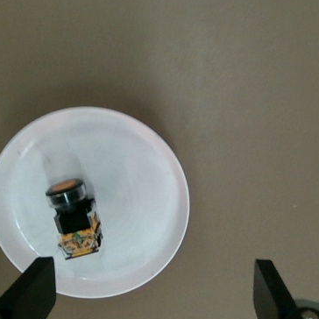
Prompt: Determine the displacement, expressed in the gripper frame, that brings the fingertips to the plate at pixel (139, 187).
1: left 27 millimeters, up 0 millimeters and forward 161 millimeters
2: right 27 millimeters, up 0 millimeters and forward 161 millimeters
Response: 1

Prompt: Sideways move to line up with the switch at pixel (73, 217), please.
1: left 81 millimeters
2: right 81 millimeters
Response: 1

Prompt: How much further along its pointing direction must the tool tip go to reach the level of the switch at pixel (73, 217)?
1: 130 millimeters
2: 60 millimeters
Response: 1

